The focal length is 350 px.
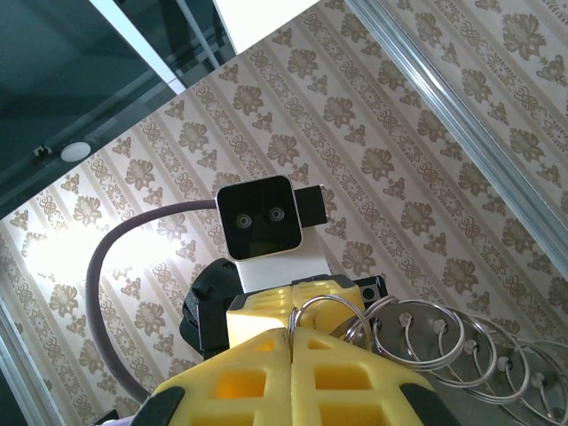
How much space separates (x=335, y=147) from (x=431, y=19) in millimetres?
283

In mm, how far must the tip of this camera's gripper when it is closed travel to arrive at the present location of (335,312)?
24

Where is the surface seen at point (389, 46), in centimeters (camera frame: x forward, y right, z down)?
(72.1, 21.5, -34.8)

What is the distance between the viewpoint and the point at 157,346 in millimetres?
704

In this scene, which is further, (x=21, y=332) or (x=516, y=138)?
(x=21, y=332)

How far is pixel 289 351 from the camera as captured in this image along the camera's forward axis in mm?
77

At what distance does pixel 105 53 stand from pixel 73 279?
290.2 centimetres

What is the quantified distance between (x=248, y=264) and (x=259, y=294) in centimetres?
3.3

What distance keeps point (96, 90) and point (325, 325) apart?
3450mm

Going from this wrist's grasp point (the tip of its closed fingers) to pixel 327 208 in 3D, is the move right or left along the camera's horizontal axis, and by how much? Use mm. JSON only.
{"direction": "right", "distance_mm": 81}

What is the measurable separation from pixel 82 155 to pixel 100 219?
2596 mm

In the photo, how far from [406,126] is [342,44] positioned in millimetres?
226

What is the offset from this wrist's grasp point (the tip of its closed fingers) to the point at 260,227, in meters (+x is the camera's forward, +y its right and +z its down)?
(0.094, -0.015, -0.028)

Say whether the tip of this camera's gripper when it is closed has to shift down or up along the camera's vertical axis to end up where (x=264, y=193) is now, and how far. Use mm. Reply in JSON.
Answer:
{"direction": "up", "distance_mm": 46}

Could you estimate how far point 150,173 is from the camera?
0.744m

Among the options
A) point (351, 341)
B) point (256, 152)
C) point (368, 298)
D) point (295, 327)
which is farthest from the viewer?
point (256, 152)

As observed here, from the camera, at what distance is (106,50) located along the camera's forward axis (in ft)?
9.691

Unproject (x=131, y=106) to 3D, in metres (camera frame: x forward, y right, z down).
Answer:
(2.952, -1.327, -0.906)

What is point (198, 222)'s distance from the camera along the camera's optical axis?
725mm

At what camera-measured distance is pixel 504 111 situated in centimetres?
58.8

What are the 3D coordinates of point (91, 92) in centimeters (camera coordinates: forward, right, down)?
(294.3, -167.0, -102.9)

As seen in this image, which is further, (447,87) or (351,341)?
(447,87)

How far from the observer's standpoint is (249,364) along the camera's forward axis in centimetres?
7.2

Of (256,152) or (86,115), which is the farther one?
(86,115)

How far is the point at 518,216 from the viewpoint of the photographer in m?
0.663

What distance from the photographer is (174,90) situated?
2.469 m

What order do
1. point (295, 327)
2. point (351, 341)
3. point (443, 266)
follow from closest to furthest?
point (295, 327), point (351, 341), point (443, 266)
